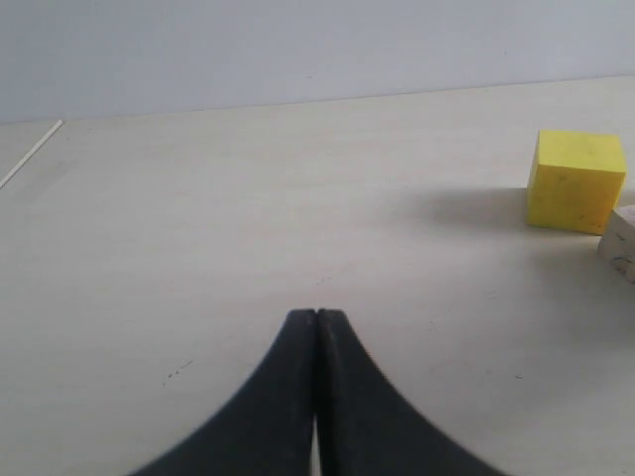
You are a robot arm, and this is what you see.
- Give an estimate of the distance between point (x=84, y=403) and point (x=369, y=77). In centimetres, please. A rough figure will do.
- 50 cm
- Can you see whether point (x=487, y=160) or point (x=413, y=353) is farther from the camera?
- point (x=487, y=160)
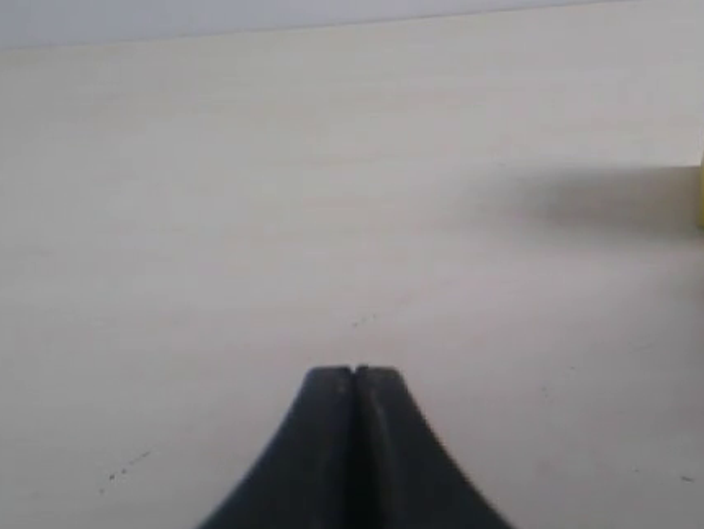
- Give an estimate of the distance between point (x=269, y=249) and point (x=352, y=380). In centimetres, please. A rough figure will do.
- 32 cm
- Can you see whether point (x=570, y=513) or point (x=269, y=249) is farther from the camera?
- point (x=269, y=249)
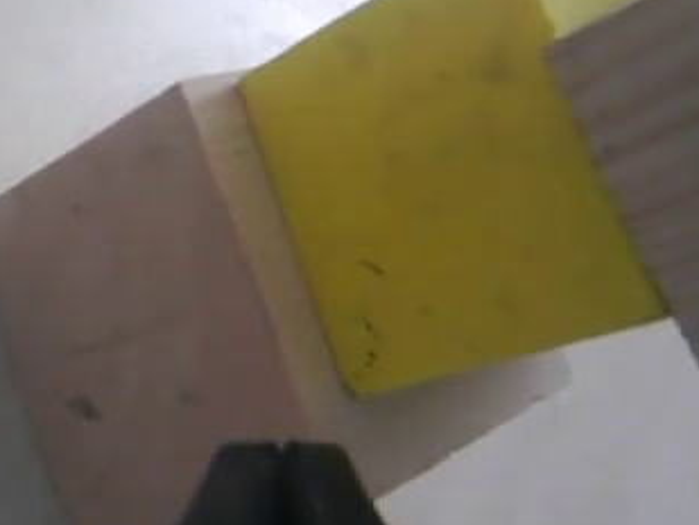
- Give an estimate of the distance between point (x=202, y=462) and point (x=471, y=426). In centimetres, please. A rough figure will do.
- 5 cm
